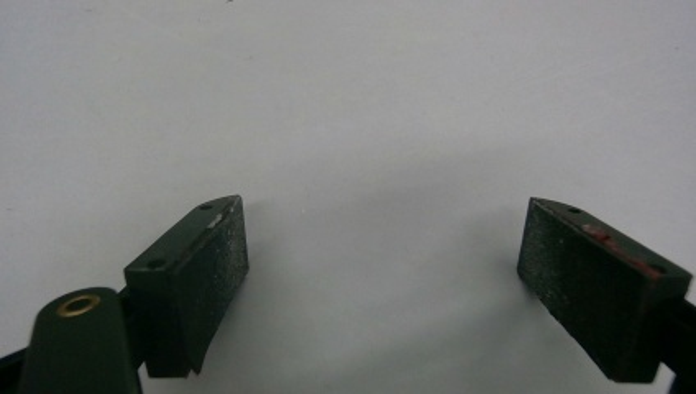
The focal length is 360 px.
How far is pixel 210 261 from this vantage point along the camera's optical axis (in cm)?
7.4

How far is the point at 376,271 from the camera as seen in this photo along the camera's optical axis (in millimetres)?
109

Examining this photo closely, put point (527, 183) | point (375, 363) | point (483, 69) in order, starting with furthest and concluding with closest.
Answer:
1. point (483, 69)
2. point (527, 183)
3. point (375, 363)

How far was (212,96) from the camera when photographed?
0.459 feet

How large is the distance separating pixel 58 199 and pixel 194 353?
9.2 centimetres

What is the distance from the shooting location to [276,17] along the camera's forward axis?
0.529 ft

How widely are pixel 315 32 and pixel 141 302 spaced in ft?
0.439

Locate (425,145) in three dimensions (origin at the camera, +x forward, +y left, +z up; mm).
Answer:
(129, -28, 19)

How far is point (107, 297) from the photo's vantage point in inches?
2.36

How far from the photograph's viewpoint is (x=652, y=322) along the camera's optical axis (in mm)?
61

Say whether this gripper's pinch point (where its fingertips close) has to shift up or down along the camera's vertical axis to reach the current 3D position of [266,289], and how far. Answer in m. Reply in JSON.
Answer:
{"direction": "down", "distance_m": 0.020}

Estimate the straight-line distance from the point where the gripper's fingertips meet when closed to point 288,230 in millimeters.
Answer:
29

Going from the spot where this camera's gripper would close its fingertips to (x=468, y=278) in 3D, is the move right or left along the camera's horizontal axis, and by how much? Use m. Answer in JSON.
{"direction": "right", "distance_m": 0.027}

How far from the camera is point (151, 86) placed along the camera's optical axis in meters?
0.142

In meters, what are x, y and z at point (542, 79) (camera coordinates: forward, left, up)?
(0.144, -0.079, 0.048)

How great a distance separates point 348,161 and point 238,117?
46mm

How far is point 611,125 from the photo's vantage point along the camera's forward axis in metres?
0.133

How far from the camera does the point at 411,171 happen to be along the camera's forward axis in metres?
0.124

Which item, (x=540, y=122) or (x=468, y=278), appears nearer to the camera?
(x=468, y=278)

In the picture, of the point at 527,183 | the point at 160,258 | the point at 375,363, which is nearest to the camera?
the point at 160,258

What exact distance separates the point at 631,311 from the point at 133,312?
8.7cm

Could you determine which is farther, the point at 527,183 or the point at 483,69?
the point at 483,69

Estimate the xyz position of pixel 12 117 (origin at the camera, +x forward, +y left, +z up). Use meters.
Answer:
(0.136, 0.129, 0.031)

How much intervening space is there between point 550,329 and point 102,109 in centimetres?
17.3

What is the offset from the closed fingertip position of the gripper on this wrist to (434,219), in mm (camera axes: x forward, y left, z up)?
(3, -18, 0)

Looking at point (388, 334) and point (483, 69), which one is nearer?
point (388, 334)
